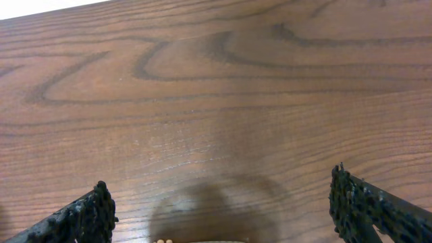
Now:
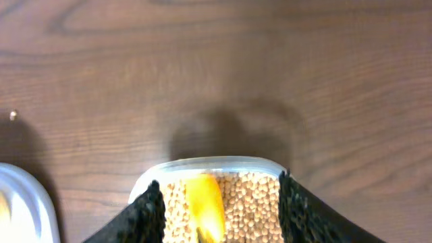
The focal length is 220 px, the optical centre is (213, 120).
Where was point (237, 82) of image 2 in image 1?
[221, 156]
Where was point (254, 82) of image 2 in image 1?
[238, 157]
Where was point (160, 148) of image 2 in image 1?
[140, 227]
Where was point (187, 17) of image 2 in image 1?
[171, 91]
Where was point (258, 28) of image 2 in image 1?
[241, 104]
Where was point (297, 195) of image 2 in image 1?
on the gripper
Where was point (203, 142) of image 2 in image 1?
[185, 220]
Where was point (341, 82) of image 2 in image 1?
[325, 158]
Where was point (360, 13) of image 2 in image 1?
[336, 92]
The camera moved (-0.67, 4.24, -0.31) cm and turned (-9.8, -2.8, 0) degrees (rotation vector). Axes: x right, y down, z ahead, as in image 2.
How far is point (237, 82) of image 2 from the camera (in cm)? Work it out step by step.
In image 1: (221, 156)
Lens distortion: small
Without the rotation = (221, 156) rotated by (9.8, 2.8, 0) degrees = (232, 118)
Disparity in y = 118 - 82 = 36 px
Pixels from centre = 118 - 120 = -2 px
Depth = (focal length * move down - pixels from centre * move ahead) / disparity = (220 * 4.24 - (-2) * (-0.31)) / 36 = (932.8 - 0.62) / 36 = 932.18 / 36 = 25.9 cm
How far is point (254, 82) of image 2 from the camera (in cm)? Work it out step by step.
In image 1: (238, 157)
Lens distortion: small
Without the rotation = (238, 157) rotated by (9.8, 2.8, 0) degrees = (249, 119)
Disparity in y = 119 - 82 = 37 px
Pixels from centre = 119 - 120 = -1 px
Depth = (focal length * move down - pixels from centre * move ahead) / disparity = (220 * 4.24 - (-1) * (-0.31)) / 37 = (932.8 - 0.31) / 37 = 932.49 / 37 = 25.2 cm
